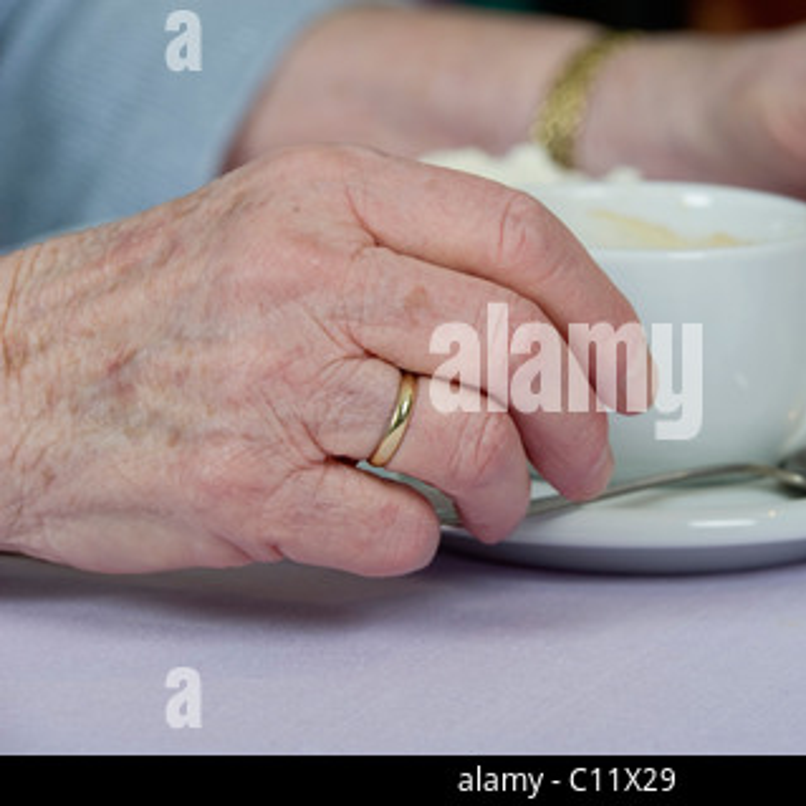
<question>How much distance separates the camera from the gold wedding ring? Reply in plain English.</question>
<answer>The camera is separated from the gold wedding ring by 51.1 centimetres.</answer>
<question>What's the spatial distance between the white ceramic cup located at 713,314 and the spoon handle located at 615,491? Reply in plain English.</question>
<answer>The distance separating the white ceramic cup located at 713,314 and the spoon handle located at 615,491 is roughly 4.7 centimetres.</answer>
<question>How far apart, point to point, are the white saucer located at 716,524 and the gold wedding ring located at 397,423? Reply in plain English.</question>
<answer>The vector from the white saucer located at 716,524 to the gold wedding ring located at 397,423 has a length of 7.6 centimetres.</answer>
<question>depth of pixel 284,635
Reply in plain English.</question>
<answer>The distance between the camera and pixel 284,635 comes out to 51.7 centimetres.</answer>
<question>Report the depth value at the white ceramic cup. Reply in plain English.</question>
<answer>The depth of the white ceramic cup is 56.1 centimetres.</answer>
